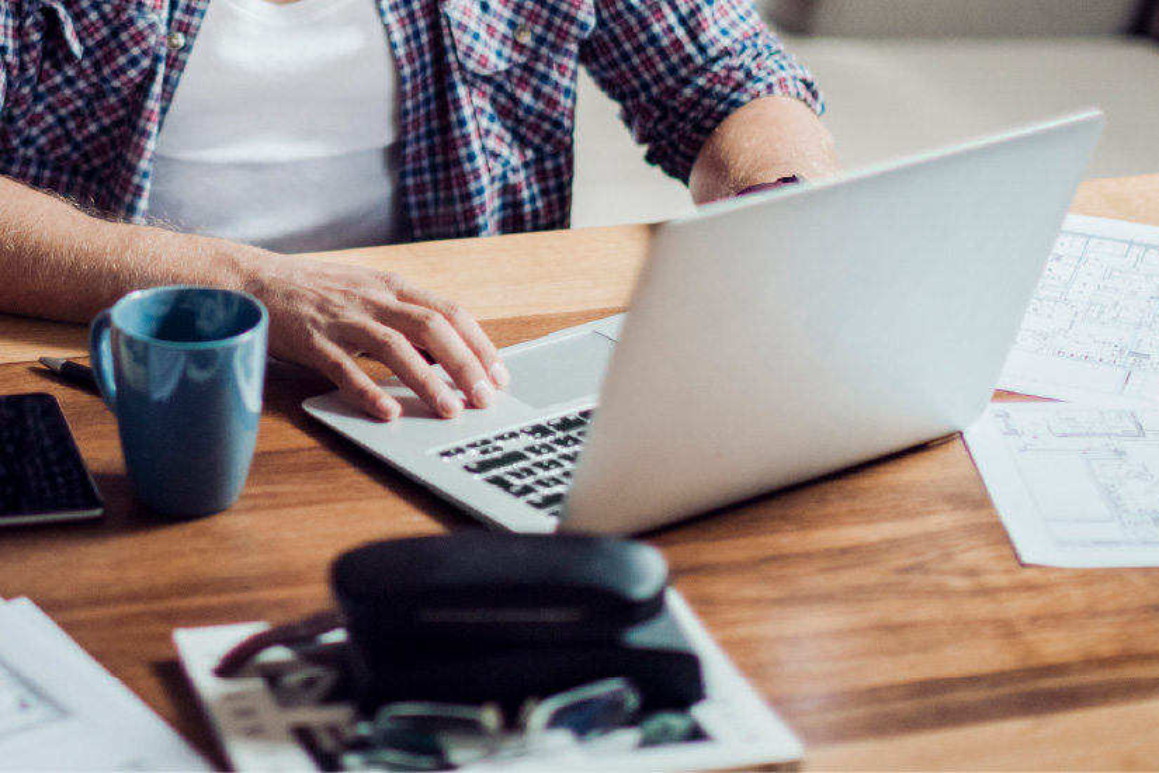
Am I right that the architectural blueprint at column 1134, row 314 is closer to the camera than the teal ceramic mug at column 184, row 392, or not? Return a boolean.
false

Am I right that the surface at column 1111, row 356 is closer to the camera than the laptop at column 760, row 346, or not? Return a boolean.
false

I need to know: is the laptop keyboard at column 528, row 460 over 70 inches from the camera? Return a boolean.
false

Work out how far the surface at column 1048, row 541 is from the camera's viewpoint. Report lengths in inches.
35.7 inches

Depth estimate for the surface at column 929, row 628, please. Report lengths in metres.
0.845 metres

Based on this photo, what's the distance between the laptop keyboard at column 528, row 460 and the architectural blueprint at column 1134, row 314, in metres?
0.399 metres

